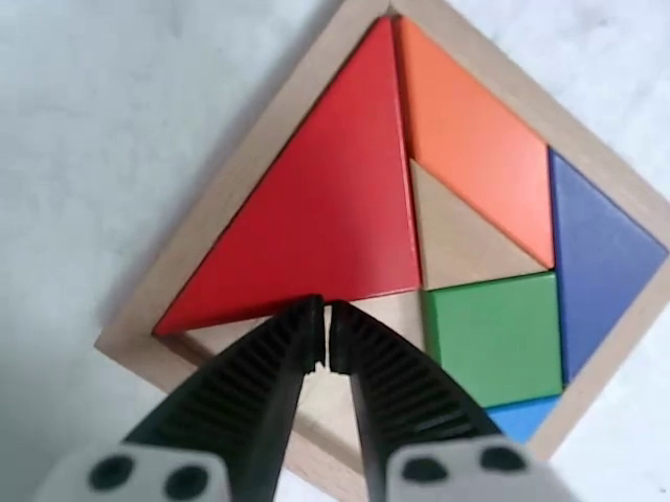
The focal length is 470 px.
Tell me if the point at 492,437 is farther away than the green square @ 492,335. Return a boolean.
False

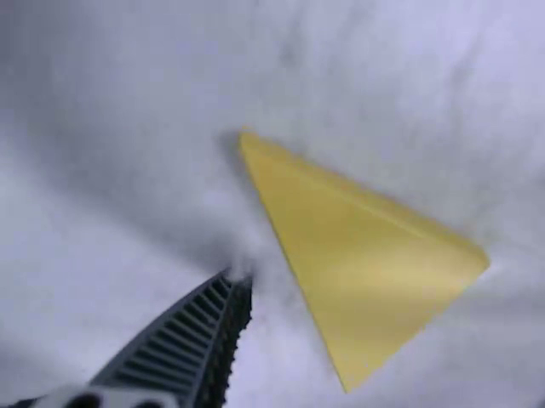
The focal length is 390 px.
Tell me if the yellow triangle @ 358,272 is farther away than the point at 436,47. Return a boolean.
True

